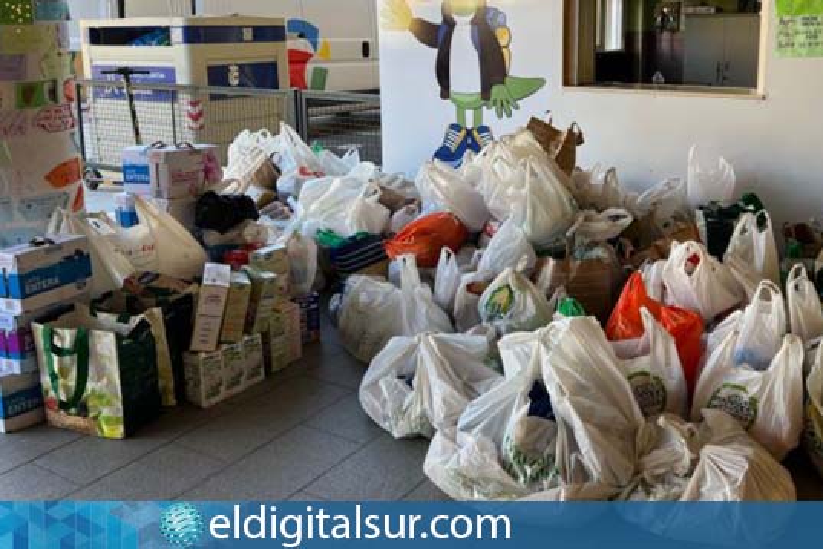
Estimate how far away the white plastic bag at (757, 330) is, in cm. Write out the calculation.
Edges: (773, 282), (751, 368)
Real size ~ 28.0 cm
Size in the image = sqrt((773 - 751)**2 + (368 - 282)**2) = 89 px
Focal length ~ 890 px
Depth = focal length * real size / size in the image = 890 * 28.0 / 89 = 280.0 cm
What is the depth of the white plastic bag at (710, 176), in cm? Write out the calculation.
Edges: (696, 146), (696, 206)
Real size ~ 29.2 cm
Size in the image = 206 - 146 = 60 px
Depth = focal length * real size / size in the image = 890 * 29.2 / 60 = 433.1 cm
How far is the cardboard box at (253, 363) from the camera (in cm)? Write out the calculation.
Edges: (251, 334), (255, 384)
Real size ~ 19.3 cm
Size in the image = sqrt((255 - 251)**2 + (384 - 334)**2) = 50 px
Depth = focal length * real size / size in the image = 890 * 19.3 / 50 = 343.5 cm
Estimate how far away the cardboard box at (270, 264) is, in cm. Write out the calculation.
Edges: (277, 244), (277, 293)
Real size ~ 20.1 cm
Size in the image = 293 - 244 = 49 px
Depth = focal length * real size / size in the image = 890 * 20.1 / 49 = 365.1 cm
